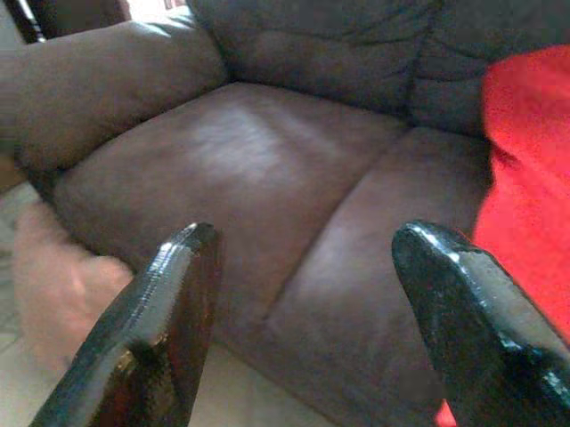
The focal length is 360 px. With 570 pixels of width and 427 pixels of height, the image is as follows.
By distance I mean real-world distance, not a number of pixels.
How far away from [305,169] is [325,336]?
0.269 metres

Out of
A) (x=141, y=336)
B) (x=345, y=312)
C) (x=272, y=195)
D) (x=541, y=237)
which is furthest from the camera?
(x=272, y=195)

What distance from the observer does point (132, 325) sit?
2.34 inches

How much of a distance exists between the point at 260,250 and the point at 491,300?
17.88 inches

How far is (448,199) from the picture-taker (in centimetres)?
52.1

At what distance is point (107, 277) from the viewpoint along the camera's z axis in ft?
2.074

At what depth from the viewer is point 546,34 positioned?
1.908 feet

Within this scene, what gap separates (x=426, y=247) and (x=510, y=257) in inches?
13.52

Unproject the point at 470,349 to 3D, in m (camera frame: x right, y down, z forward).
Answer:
(0.033, 0.025, 0.065)

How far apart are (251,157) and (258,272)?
216 mm

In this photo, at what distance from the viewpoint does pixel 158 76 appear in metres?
0.818

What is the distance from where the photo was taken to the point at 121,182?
2.074 feet

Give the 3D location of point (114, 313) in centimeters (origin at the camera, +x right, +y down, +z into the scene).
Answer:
(-3.0, 1.7, 6.3)

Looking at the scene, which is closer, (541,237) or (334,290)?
(541,237)

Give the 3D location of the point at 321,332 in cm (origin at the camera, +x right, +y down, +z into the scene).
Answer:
(4.0, 14.6, 44.7)

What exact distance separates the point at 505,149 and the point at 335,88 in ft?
1.395

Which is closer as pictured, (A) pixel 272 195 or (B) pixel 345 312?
(B) pixel 345 312

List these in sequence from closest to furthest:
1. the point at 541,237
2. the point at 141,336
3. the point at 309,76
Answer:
the point at 141,336
the point at 541,237
the point at 309,76

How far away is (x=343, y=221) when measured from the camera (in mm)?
525

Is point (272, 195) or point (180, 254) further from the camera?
point (272, 195)

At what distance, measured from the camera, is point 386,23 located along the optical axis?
0.710 meters

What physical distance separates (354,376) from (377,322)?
7.0 centimetres

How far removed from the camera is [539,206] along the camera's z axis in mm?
389
